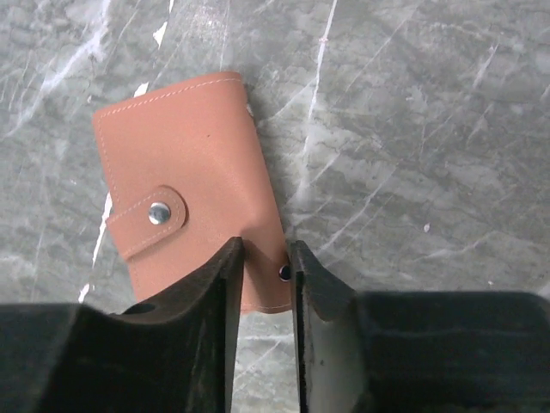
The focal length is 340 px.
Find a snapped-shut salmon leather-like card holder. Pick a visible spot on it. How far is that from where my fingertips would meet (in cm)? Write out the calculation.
Where the fingertips would meet: pixel (274, 242), depth: about 14.9 cm
Snapped-shut salmon leather-like card holder: pixel (182, 158), depth: about 14.9 cm
Forward = object depth - fingertip depth = 14.9 - 14.9 = 0.0 cm
Right of the fingertips: about -4.0 cm
Down from the fingertips: about -3.7 cm
Distance = sqrt(forward^2 + right^2 + down^2) = sqrt(0.0^2 + (-4.0)^2 + (-3.7)^2) = 5.4 cm
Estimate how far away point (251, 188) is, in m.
0.145
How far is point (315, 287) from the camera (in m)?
0.088
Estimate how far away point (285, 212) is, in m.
0.156
